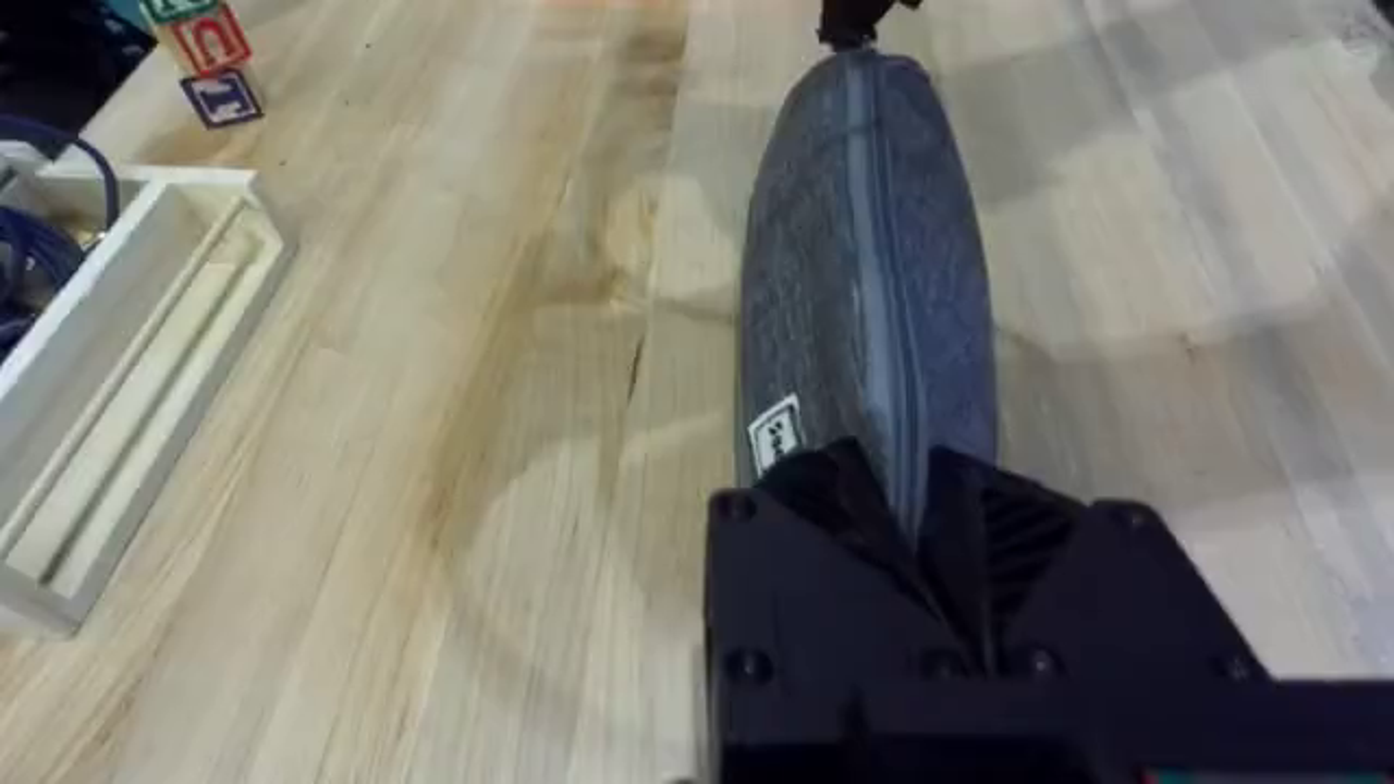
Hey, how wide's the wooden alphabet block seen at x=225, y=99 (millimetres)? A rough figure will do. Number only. 31
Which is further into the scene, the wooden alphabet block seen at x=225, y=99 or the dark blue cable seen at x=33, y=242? wooden alphabet block
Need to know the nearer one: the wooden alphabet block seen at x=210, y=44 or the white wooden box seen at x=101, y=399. white wooden box
